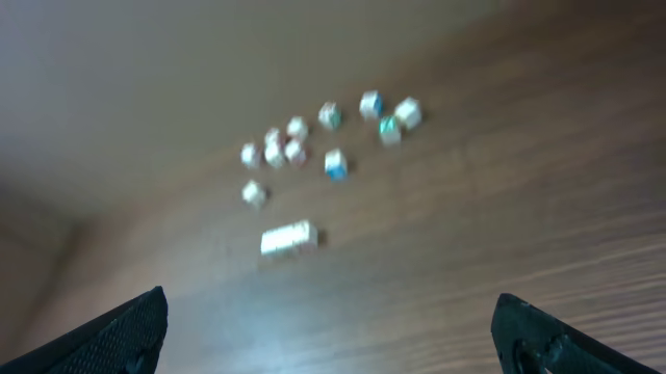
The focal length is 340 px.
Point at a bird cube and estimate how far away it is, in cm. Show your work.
Position in the image: (334, 160)
Opposite edges: (336, 150), (336, 180)
Span in pixels = 180 - 150 = 30 px
Real span: about 5.4 cm
Depth = focal length * real span / span in pixels = 340 * 5.4 / 30 = 61.2 cm
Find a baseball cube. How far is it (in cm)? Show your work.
Position in the image: (370, 105)
Opposite edges: (371, 91), (371, 117)
Span in pixels = 117 - 91 = 26 px
Real span: about 4.9 cm
Depth = focal length * real span / span in pixels = 340 * 4.9 / 26 = 64.1 cm
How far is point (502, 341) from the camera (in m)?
0.09
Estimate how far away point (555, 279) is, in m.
0.36
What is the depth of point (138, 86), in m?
0.73
